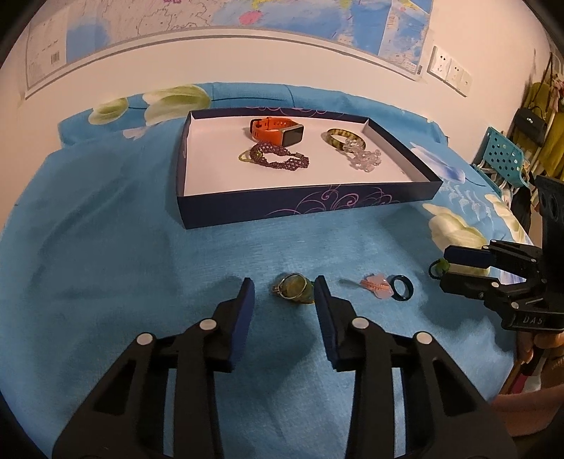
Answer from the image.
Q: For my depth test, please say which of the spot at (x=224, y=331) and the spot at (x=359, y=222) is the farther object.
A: The spot at (x=359, y=222).
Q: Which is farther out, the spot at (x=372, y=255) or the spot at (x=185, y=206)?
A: The spot at (x=372, y=255).
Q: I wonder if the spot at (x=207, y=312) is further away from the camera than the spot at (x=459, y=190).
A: No.
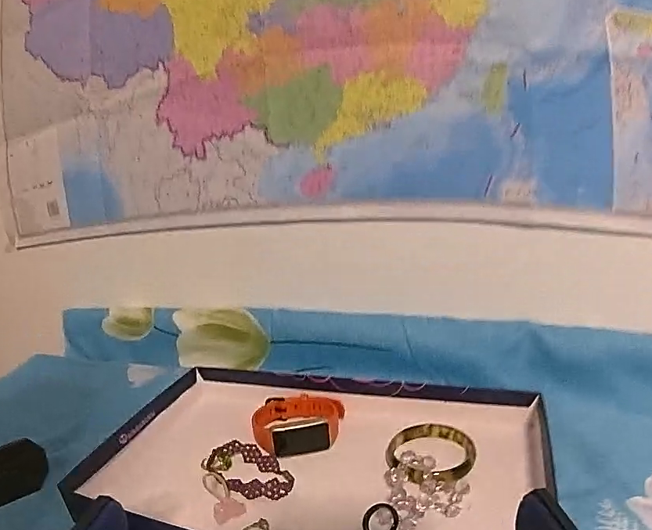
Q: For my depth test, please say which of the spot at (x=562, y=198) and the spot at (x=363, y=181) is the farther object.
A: The spot at (x=363, y=181).
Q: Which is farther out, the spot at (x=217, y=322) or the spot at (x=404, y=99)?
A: The spot at (x=217, y=322).
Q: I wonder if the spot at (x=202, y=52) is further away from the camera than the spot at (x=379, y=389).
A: Yes.
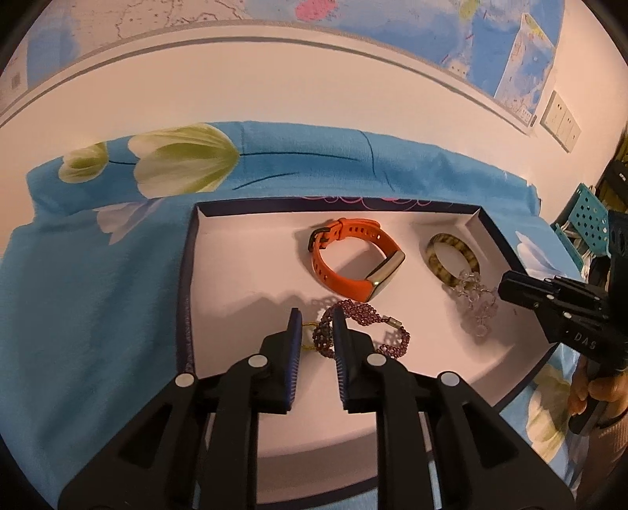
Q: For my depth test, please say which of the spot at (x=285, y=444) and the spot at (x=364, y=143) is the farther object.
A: The spot at (x=364, y=143).
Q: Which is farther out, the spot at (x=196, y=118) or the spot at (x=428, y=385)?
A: The spot at (x=196, y=118).
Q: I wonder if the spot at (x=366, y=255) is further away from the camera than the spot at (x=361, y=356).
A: Yes.
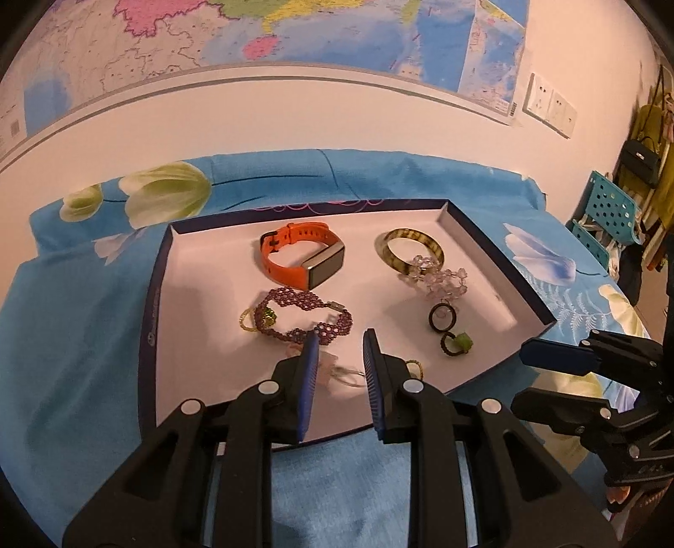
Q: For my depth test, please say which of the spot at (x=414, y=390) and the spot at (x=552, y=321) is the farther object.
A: The spot at (x=552, y=321).
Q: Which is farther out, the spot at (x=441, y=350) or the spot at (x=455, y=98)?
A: The spot at (x=455, y=98).
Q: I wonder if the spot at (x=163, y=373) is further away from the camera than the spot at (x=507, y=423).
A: Yes.
